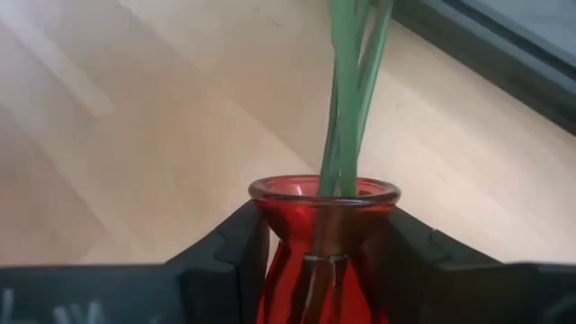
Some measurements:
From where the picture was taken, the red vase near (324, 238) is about 7.7 centimeters away.
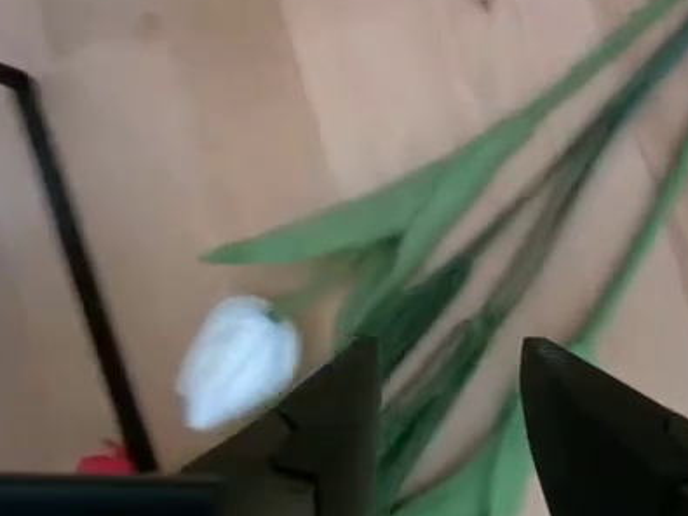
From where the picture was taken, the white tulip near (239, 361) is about 17.7 centimeters away.
